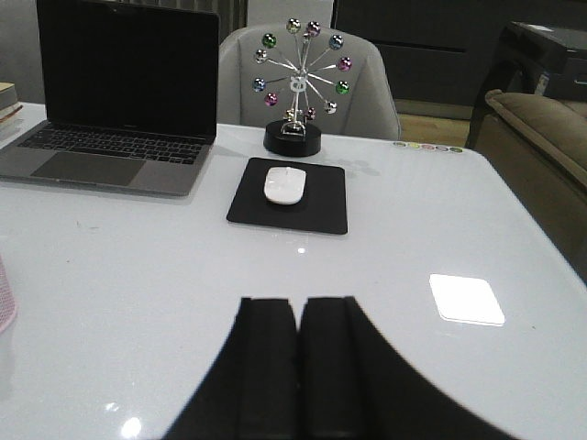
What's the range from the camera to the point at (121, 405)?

approx. 0.360 m

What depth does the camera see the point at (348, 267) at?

approx. 0.537 m

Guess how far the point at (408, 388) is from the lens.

approx. 0.077 m

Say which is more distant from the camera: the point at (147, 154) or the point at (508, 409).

the point at (147, 154)

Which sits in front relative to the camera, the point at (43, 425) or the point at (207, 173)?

the point at (43, 425)

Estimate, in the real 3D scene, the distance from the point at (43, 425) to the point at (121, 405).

approx. 0.055 m

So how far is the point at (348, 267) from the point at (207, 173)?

approx. 0.293 m

